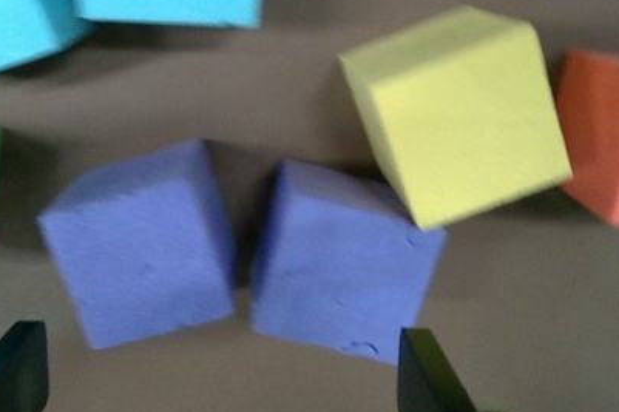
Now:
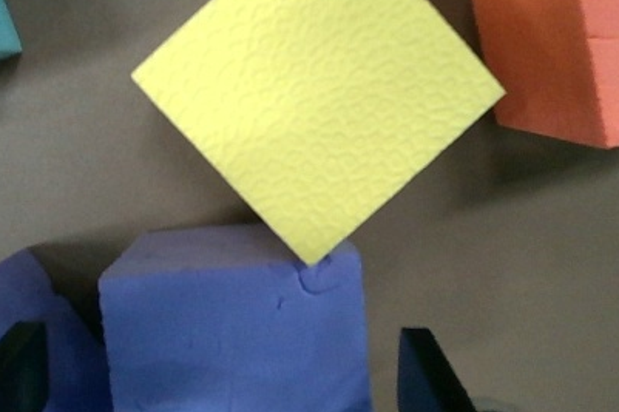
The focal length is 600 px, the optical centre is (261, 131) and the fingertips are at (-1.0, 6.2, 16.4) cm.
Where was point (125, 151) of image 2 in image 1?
[294, 102]
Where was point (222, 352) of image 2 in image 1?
[348, 259]
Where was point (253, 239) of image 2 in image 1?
[370, 193]
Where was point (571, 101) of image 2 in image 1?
[601, 187]
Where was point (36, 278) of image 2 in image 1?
[204, 161]
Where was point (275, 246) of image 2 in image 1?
[391, 204]
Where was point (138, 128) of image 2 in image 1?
[309, 91]
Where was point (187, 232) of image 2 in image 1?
[319, 169]
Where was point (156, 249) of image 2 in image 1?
[310, 178]
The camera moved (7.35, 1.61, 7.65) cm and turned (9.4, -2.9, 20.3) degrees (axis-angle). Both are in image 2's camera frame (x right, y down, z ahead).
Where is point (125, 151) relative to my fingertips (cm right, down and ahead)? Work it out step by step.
Same point in image 1: (294, 102)
Lens distortion: small
Corrected for the turn = (294, 102) rotated by (-9.4, 2.9, -20.3) degrees = (329, 184)
Shift in x = 329 − 125 = 204 px
Pixels from centre = 329 − 261 = 68 px
Depth = (focal length × move right − pixels from centre × move ahead) ÷ shift = (600 × 7.35 − 68 × 7.65) ÷ 204 = (4410 − 520.2) ÷ 204 = 3889.8 ÷ 204 = 19.1 cm
Right of the camera = (x − centre x) × depth ÷ focal length = (125 − 261) × 19.1 ÷ 600 = -4.3 cm
Down from the camera = (y − centre y) × depth ÷ focal length = (151 − 131) × 19.1 ÷ 600 = 0.6 cm
From the fingertips = (right, down, depth) − fingertips = (-4.3, 0.6, 19.1) − (-1.0, 6.2, 16.4) = (-3.3, -5.6, 2.7) cm
If I closed now, would that point be between the fingertips? no
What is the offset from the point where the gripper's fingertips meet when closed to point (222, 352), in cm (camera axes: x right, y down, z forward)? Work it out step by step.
Same point in image 1: (348, 259)
Lens distortion: small
Corrected for the turn = (348, 259) rotated by (-9.4, 2.9, -20.3) degrees = (443, 320)
Shift in x = 443 − 222 = 221 px
Pixels from centre = 443 − 261 = 182 px
Depth = (focal length × move right − pixels from centre × move ahead) ÷ shift = (600 × 7.35 − 182 × 7.65) ÷ 221 = (4410 − 1392.3) ÷ 221 = 3017.7 ÷ 221 = 13.7 cm
Right of the camera = (x − centre x) × depth ÷ focal length = (222 − 261) × 13.7 ÷ 600 = -0.9 cm
Down from the camera = (y − centre y) × depth ÷ focal length = (352 − 131) × 13.7 ÷ 600 = 5.0 cm
From the fingertips = (right, down, depth) − fingertips = (-0.9, 5.0, 13.7) − (-1.0, 6.2, 16.4) = (0.1, -1.2, -2.7) cm
If I closed now, would that point be between the fingertips? maybe
